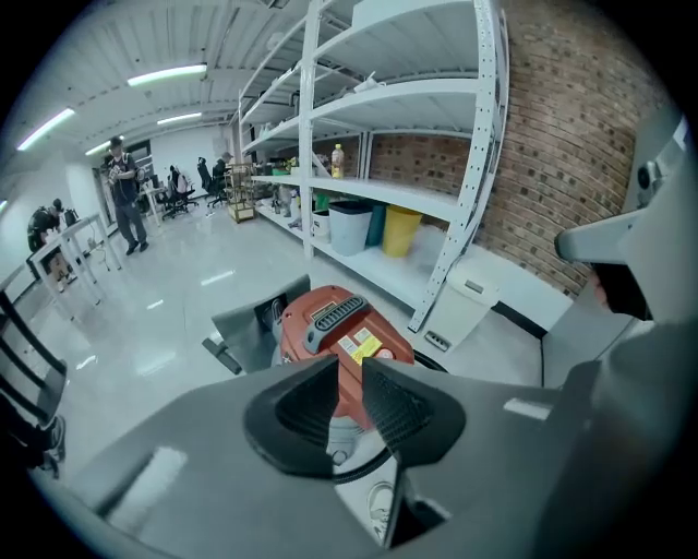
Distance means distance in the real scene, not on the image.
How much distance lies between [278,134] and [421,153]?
119.5 cm

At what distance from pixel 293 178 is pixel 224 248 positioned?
1.009 meters

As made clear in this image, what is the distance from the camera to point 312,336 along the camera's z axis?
9.86 inches

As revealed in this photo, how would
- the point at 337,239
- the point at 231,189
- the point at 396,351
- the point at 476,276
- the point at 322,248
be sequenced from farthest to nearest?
the point at 231,189 > the point at 322,248 > the point at 337,239 > the point at 476,276 > the point at 396,351

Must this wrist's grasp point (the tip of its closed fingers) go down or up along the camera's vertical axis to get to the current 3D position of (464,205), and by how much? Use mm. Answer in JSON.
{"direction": "up", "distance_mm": 278}

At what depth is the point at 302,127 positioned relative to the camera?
31.04 inches

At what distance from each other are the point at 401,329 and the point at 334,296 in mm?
604

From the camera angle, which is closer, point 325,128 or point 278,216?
point 325,128

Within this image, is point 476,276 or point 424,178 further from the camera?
point 424,178

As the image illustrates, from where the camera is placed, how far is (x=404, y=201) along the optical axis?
579 millimetres

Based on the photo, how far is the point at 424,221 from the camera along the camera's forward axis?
1.152m

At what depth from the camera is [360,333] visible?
290 mm

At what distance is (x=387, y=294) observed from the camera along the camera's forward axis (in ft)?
3.347

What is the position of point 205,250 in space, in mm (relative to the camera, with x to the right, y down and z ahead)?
(-1458, -277, 1374)

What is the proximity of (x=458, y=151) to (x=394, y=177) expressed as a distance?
52.5 cm

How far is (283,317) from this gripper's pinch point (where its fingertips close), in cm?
23.3

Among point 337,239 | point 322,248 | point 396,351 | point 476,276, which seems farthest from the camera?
point 322,248

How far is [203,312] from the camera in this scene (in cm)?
78.2

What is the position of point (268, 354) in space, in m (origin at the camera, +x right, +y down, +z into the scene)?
(-0.211, 0.207, 0.395)

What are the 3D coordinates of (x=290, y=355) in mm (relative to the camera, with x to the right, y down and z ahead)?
(-97, 133, 257)

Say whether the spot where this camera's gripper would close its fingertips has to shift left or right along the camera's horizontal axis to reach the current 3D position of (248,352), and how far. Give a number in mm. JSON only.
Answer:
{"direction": "left", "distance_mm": 260}

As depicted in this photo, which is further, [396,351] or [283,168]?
[283,168]

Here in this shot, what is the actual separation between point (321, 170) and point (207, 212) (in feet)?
10.218

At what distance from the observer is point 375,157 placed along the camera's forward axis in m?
1.216

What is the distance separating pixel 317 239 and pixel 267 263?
0.459 metres

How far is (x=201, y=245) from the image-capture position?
1.464 meters

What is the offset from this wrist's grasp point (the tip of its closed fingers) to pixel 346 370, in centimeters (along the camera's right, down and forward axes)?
(-1.0, 9.3, 12.8)
